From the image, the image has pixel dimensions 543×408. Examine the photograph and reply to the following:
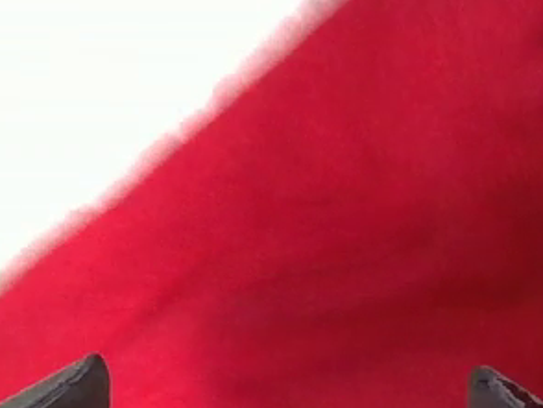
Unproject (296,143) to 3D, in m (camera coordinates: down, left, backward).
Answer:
(-0.016, -0.007, -0.206)

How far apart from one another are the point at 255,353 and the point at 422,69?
0.093 meters

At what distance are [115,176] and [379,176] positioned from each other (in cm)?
8.2

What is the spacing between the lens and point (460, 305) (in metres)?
0.194

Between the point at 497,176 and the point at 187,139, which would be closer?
the point at 497,176

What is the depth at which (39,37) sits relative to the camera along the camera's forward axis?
23.1cm

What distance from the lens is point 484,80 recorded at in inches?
7.45

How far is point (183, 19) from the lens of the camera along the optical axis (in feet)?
0.717

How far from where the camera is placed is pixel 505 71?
188 mm

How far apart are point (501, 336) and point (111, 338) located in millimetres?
117

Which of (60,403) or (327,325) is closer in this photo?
(60,403)

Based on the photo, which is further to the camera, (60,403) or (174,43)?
(174,43)

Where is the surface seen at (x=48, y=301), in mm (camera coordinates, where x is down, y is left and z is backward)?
(31, 69, -226)

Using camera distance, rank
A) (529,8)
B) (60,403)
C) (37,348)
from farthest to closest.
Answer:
(37,348), (529,8), (60,403)

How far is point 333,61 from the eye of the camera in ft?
0.661

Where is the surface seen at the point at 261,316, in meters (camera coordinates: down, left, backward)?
(0.033, 0.003, -0.212)

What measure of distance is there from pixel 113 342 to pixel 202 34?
0.316 feet

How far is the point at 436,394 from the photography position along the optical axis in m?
0.198

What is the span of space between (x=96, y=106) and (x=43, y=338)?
7.4 centimetres

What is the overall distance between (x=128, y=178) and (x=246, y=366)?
0.068 m

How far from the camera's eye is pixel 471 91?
7.50 inches

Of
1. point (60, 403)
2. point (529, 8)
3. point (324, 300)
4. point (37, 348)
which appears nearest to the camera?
point (60, 403)

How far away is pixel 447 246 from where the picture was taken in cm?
19.4
